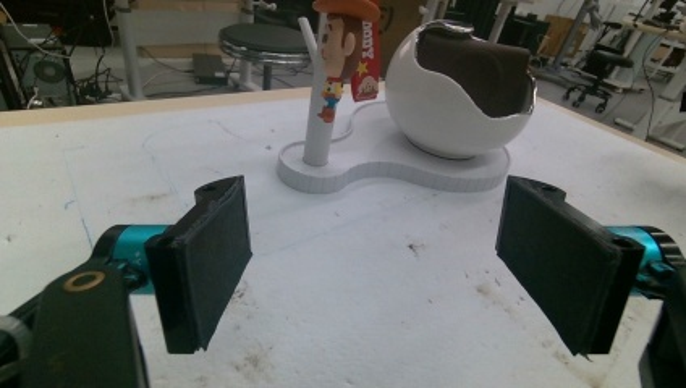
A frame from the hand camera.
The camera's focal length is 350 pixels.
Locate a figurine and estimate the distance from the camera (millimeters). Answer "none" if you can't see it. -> (345,57), 196 mm
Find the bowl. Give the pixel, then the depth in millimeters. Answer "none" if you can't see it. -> (453,113), 279 mm
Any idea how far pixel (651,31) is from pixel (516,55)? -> 3612 mm
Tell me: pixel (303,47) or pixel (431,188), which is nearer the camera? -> pixel (431,188)
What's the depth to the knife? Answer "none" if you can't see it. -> none
